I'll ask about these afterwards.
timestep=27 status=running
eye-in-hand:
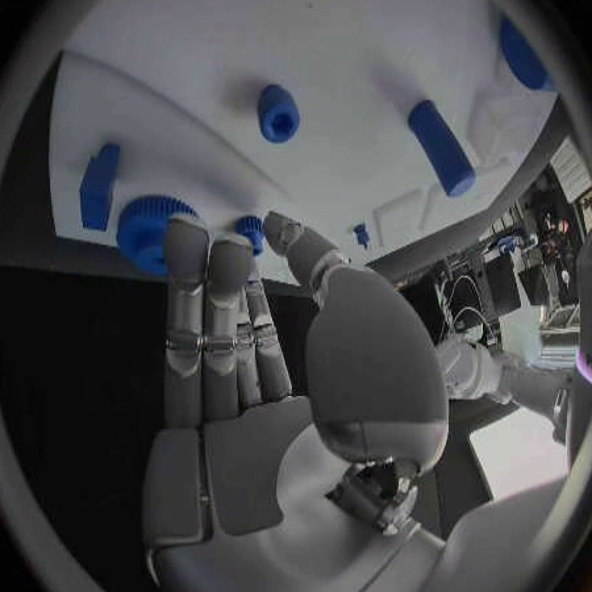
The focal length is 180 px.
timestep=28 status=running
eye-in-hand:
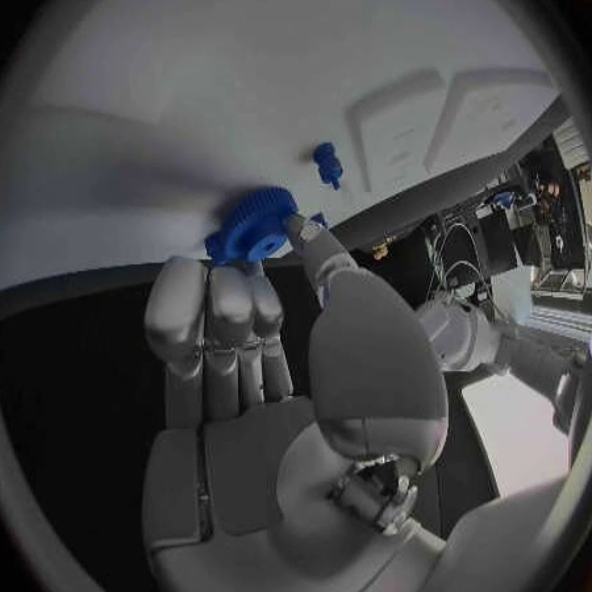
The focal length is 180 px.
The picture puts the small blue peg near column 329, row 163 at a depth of 3 inches.
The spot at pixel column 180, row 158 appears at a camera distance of 2 inches.
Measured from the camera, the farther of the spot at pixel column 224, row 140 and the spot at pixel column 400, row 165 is the spot at pixel column 400, row 165.
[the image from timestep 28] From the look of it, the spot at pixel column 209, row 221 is 4 inches from the camera.
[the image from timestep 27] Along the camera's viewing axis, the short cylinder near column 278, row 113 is 2 inches out.
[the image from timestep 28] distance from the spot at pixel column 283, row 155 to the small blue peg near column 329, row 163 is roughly 1 inch
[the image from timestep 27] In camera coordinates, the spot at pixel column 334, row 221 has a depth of 6 inches.
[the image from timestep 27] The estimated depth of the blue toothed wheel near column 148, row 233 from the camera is 3 inches.
